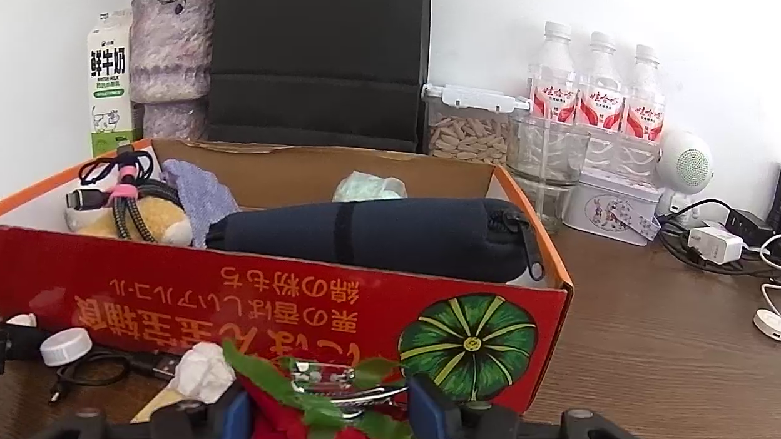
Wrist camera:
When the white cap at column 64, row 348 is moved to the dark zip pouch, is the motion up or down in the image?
Up
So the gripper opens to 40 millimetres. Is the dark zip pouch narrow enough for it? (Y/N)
Y
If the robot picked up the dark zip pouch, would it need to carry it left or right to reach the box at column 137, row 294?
Left
